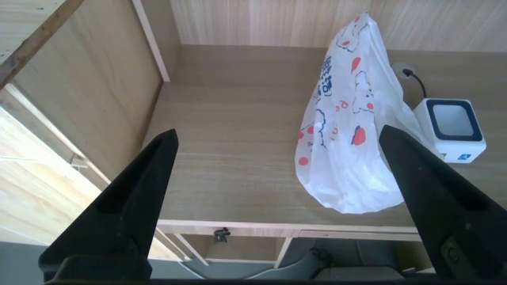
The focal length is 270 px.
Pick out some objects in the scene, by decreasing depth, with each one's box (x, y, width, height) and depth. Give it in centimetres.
1. white cube device: [414, 98, 72, 65], 45.5 cm
2. white plastic bag: [295, 13, 130, 201], 38.5 cm

